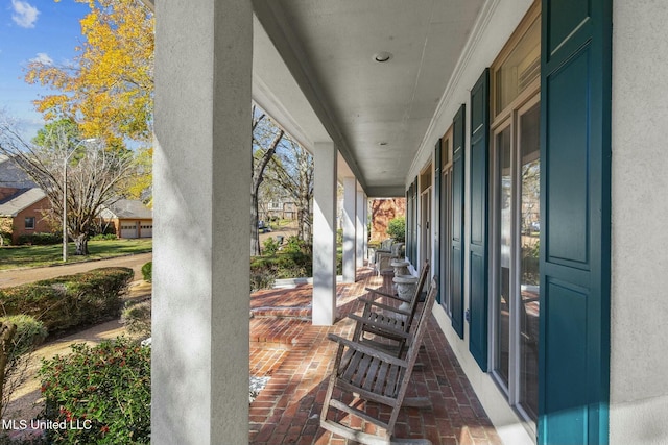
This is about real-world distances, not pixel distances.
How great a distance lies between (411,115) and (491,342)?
3.24 meters

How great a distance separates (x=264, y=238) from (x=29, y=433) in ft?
81.8

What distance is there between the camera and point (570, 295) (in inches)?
54.9

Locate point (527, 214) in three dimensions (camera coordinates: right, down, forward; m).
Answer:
(1.15, -0.05, 2.07)

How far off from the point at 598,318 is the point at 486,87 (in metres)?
1.97

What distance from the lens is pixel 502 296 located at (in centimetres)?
246

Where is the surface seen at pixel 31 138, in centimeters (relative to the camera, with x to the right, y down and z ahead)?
(-986, -276, 1143)

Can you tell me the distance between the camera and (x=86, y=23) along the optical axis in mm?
6836

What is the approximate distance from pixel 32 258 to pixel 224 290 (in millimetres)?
19156

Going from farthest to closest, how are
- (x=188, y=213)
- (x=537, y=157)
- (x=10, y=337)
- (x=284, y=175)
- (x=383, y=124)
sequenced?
(x=284, y=175) > (x=383, y=124) > (x=10, y=337) > (x=537, y=157) > (x=188, y=213)

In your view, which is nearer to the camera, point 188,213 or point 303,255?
point 188,213

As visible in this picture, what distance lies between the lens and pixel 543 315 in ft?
5.38

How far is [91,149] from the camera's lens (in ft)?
40.9

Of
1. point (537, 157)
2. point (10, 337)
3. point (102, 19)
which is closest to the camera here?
point (537, 157)

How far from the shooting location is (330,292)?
503cm

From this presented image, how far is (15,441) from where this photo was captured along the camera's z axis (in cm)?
238

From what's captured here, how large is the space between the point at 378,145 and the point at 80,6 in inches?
267

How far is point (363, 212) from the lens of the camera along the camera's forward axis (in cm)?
1248

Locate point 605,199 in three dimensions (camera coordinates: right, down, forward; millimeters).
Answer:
(909, -77, 1171)

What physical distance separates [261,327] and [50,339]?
13.8ft

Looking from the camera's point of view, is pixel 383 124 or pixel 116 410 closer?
pixel 116 410

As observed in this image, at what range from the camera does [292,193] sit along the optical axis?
16.1m

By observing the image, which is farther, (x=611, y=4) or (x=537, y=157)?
(x=537, y=157)
